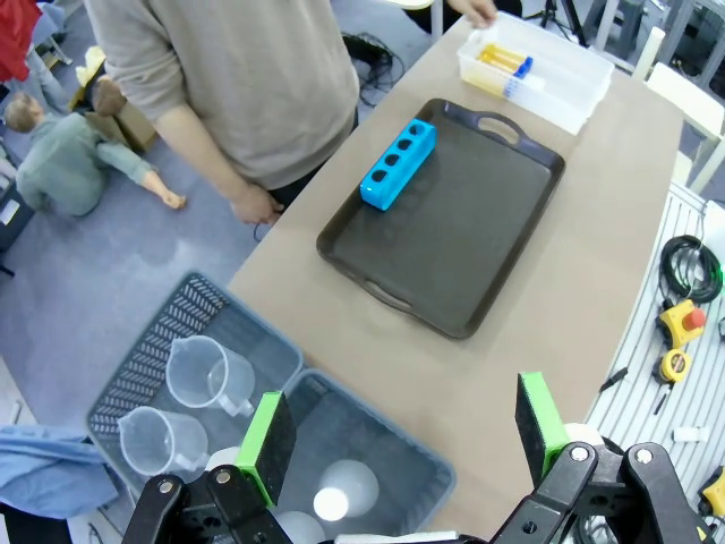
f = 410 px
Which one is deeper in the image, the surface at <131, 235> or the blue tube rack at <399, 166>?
surface at <131, 235>
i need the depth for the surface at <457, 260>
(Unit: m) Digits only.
0.641
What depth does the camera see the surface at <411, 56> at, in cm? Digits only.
206.2
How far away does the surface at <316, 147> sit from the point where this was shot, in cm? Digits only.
79.5
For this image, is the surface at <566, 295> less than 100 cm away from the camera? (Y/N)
Y
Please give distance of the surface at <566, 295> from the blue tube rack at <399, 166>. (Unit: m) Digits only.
0.341
